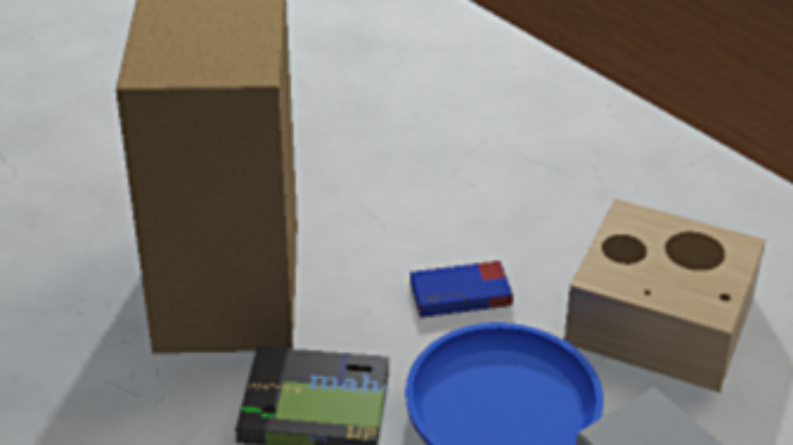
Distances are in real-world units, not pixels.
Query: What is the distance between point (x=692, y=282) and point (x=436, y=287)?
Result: about 0.140 meters
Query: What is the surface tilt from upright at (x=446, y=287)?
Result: about 90 deg
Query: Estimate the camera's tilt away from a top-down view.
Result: about 50 deg
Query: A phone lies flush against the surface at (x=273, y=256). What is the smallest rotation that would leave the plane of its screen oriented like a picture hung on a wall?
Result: about 0 deg
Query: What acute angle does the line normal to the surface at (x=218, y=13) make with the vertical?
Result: about 0 deg
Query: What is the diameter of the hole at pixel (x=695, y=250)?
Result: about 0.033 meters
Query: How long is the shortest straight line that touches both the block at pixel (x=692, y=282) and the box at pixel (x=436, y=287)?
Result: about 0.035 meters
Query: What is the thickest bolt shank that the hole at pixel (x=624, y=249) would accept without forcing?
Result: about 0.025 meters
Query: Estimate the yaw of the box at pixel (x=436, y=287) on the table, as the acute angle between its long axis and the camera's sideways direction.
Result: about 11 deg
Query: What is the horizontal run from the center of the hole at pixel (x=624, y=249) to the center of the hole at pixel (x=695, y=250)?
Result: about 0.038 meters
